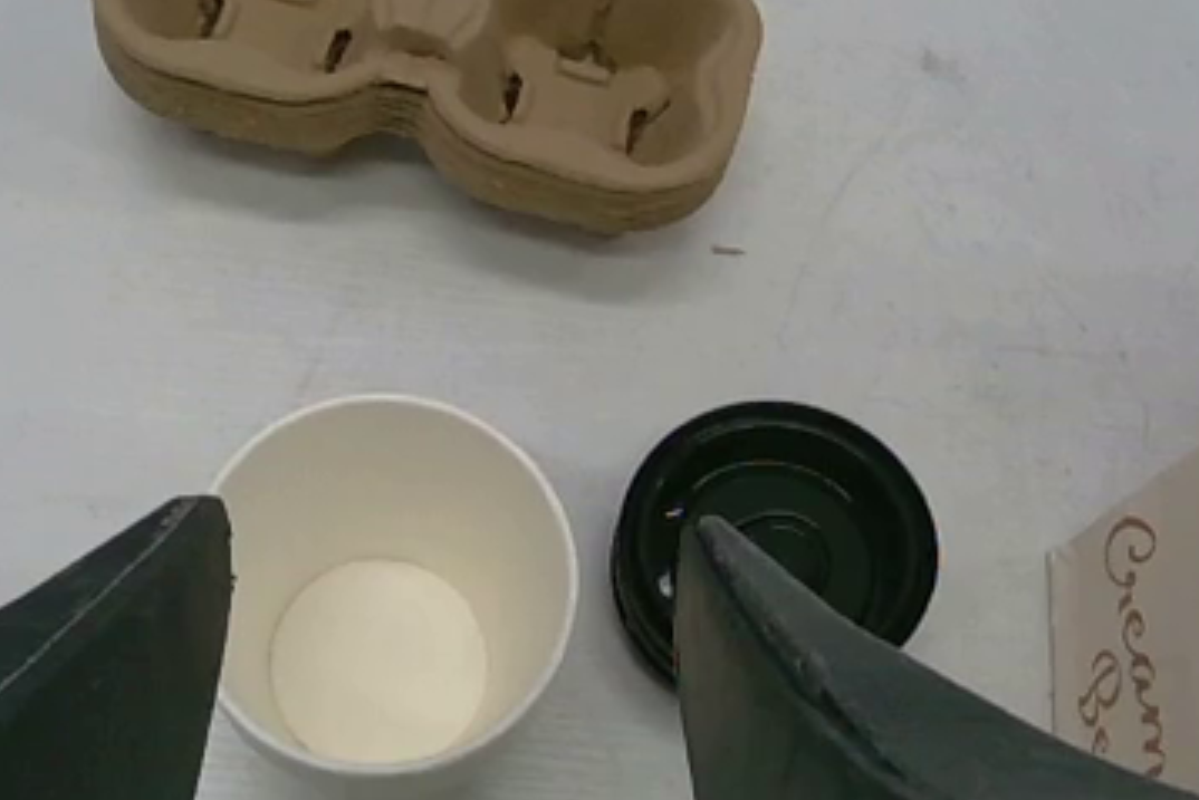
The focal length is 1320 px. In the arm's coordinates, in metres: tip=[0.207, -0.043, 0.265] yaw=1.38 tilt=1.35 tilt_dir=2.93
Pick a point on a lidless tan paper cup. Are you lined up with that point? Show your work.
Lidless tan paper cup: at (390, 624)
Where the gripper would land if lowered vertically: (407, 768)
Gap right in the picture ~ -0.004 m
Gap up in the picture ~ 0.054 m
Picture right, in the arm's axes = (cos(yaw), sin(yaw)) = (cos(1.38), sin(1.38)) = (0.190, 0.982)
Picture up, in the arm's axes = (-sin(yaw), cos(yaw)) = (-0.982, 0.190)
Move = gap right * picture right + gap up * picture up = -0.004 * (0.190, 0.982) + 0.054 * (-0.982, 0.190) = (-0.054, 0.006) m
Goal = tip + move = (0.207, -0.043) + (-0.054, 0.006) = (0.153, -0.037) m
Length of the move = sqrt((-0.054)**2 + 0.006**2) = 0.054 m
Lined up (within 0.02 m)? 0.054 >= 0.02, so no
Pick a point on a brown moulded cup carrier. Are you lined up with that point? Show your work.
Brown moulded cup carrier: at (437, 35)
Where the gripper would land if lowered vertically: (407, 768)
Gap right in the picture ~ 0.001 m
Gap up in the picture ~ 0.234 m
Picture right, in the arm's axes = (cos(yaw), sin(yaw)) = (cos(1.38), sin(1.38)) = (0.190, 0.982)
Picture up, in the arm's axes = (-sin(yaw), cos(yaw)) = (-0.982, 0.190)
Move = gap right * picture right + gap up * picture up = 0.001 * (0.190, 0.982) + 0.234 * (-0.982, 0.190) = (-0.230, 0.045) m
Goal = tip + move = (0.207, -0.043) + (-0.230, 0.045) = (-0.023, 0.002) m
Length of the move = sqrt((-0.230)**2 + 0.045**2) = 0.234 m
Lined up (within 0.02 m)? 0.234 >= 0.02, so no
